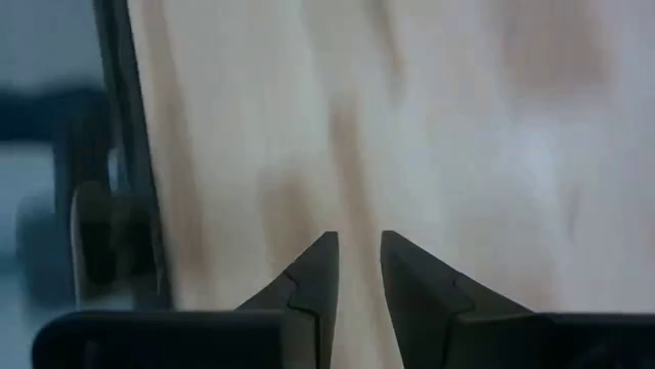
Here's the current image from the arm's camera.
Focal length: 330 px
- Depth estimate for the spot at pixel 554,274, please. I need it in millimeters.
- 149 mm or so.
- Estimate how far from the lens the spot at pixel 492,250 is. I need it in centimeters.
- It's roughly 15.4 cm from the lens.
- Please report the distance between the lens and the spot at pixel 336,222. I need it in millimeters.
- Approximately 166 mm.
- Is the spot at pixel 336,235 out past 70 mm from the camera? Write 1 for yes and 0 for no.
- 1
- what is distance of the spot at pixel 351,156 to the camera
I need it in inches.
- 6.6 in, roughly.
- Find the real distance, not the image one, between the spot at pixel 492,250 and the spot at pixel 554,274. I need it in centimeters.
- Looks like 2.8 cm.
